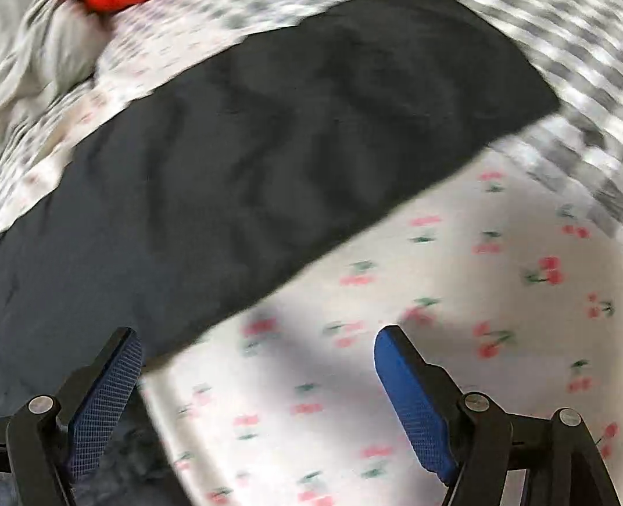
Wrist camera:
Question: which one closer to camera, the spot at (396, 441) or the spot at (242, 215)?
Answer: the spot at (396, 441)

Question: Tell me the distance from the camera to the spot at (167, 103).
Answer: approx. 209 mm

Question: What's the range from the camera to the spot at (31, 447)?
Answer: approx. 47 mm

Question: quick q: the spot at (561, 276) under 200 mm from the cam? Answer yes or no.
Answer: yes

Question: Let me know the depth of the spot at (178, 467).
Answer: approx. 171 mm

